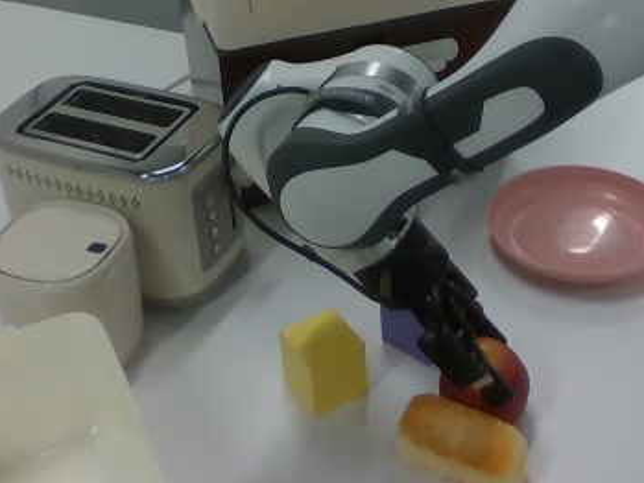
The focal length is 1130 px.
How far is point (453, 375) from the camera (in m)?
0.93
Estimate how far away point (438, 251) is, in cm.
94.9
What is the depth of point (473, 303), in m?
1.01
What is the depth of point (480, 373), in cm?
92.7
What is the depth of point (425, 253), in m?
0.94
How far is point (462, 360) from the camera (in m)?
0.92
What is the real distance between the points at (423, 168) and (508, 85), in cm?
8.5
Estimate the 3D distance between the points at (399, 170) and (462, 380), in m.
0.27
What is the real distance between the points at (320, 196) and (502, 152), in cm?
12.9
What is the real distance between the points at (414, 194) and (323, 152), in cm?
6.8
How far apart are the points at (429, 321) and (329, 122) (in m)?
0.24
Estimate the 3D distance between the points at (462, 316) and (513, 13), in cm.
33.4
